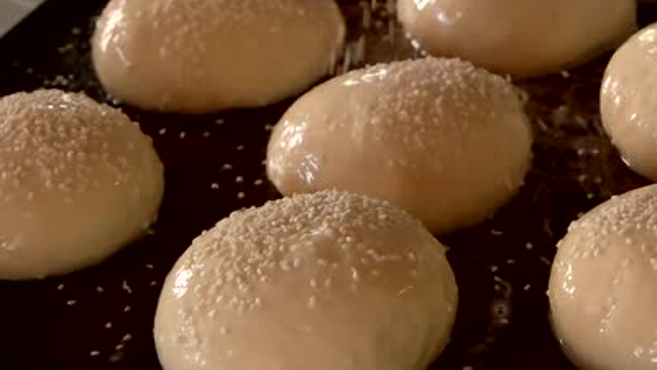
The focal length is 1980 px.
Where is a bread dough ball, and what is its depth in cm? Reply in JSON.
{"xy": [408, 138], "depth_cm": 70.5}
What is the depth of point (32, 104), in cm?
71.9
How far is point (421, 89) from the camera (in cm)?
71.9
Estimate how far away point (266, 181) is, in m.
0.733
